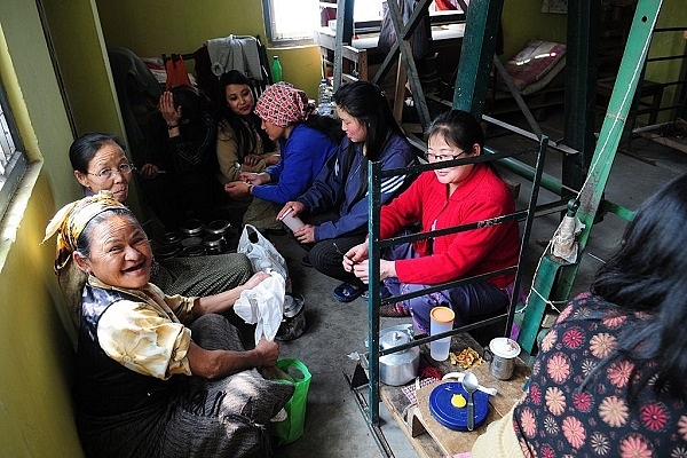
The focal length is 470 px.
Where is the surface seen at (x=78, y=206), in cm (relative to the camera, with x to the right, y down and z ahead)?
(-97, -8, 173)

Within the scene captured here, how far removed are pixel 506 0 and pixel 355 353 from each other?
19.2 feet

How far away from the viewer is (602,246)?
364 cm

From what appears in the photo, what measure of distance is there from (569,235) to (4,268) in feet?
6.46

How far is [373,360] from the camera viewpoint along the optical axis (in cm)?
189

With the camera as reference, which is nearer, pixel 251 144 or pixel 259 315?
pixel 259 315

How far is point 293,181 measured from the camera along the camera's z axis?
3.34m

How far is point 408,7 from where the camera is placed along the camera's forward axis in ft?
14.6

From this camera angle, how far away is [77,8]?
3.08 metres

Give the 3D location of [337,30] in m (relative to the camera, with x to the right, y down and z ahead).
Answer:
(-0.06, -1.76, 4.20)

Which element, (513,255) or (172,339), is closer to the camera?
(172,339)

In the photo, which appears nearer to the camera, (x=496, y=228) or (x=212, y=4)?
(x=496, y=228)

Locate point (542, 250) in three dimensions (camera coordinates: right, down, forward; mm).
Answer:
(1534, 164, 3652)

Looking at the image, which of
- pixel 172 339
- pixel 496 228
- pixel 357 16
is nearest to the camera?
pixel 172 339

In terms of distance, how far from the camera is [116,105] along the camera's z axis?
3.32 m

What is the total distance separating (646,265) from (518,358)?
1.26 meters

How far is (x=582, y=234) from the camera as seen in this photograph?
1.96 metres

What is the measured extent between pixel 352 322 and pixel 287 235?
1248 mm

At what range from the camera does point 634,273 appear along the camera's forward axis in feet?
2.96

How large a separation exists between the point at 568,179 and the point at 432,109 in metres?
1.72

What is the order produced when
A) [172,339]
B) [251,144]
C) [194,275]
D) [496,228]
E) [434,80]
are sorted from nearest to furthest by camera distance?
[172,339] → [496,228] → [194,275] → [251,144] → [434,80]

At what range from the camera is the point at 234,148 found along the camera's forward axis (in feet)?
12.3

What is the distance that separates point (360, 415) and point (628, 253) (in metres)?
1.69
